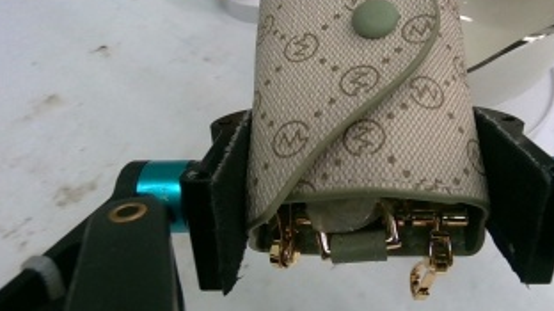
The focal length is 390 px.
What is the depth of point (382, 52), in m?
0.089
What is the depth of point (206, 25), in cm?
28.8
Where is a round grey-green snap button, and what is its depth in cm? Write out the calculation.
Location: (377, 18)
Opposite edges: (352, 18), (398, 18)
Apparent span = 398 - 352 = 46 px
True span: about 1.1 cm
Distance = focal length * true span / apparent span = 390 * 1.1 / 46 = 9.3 cm
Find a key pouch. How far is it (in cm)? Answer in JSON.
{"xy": [359, 86], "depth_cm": 8.7}
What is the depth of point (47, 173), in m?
0.216
